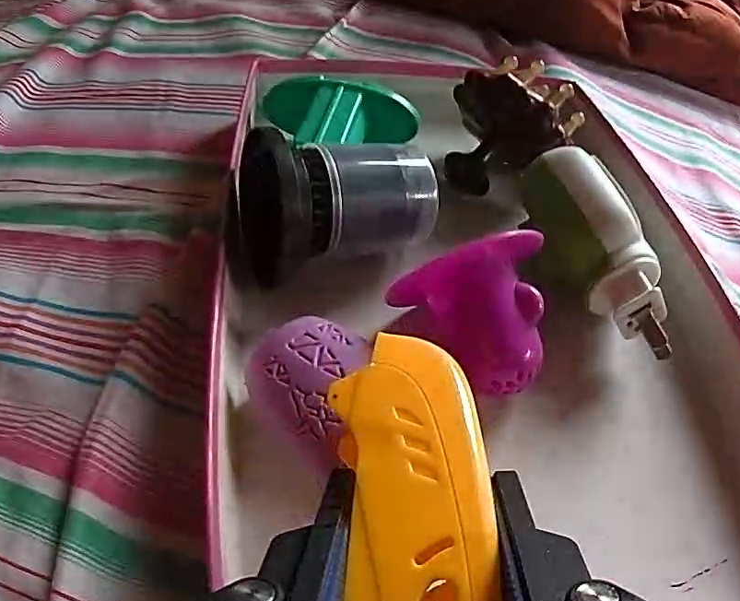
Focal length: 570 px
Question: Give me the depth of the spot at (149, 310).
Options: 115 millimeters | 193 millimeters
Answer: 193 millimeters

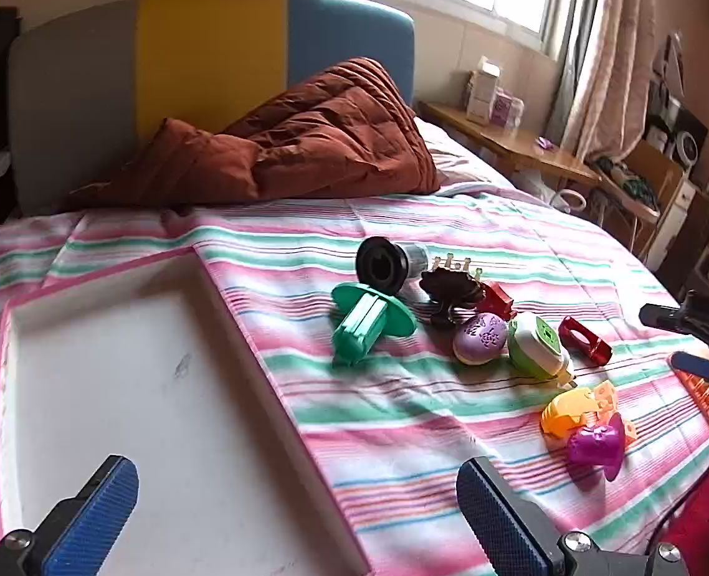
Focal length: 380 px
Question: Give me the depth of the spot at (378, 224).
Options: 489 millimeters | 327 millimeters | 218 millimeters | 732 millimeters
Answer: 489 millimeters

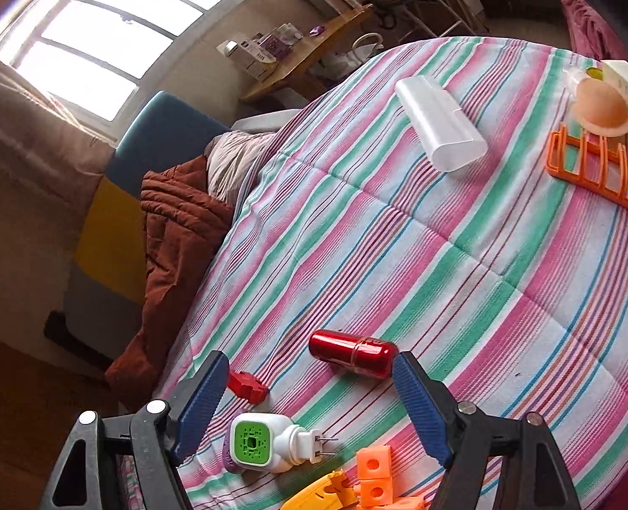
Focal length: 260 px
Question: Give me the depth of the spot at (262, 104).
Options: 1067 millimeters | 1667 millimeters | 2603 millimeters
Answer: 1067 millimeters

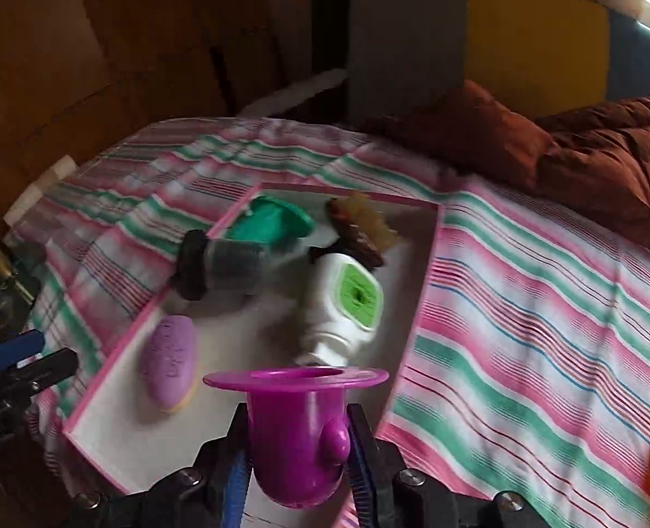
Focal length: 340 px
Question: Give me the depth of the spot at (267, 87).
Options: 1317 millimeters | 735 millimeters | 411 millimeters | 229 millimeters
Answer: 1317 millimeters

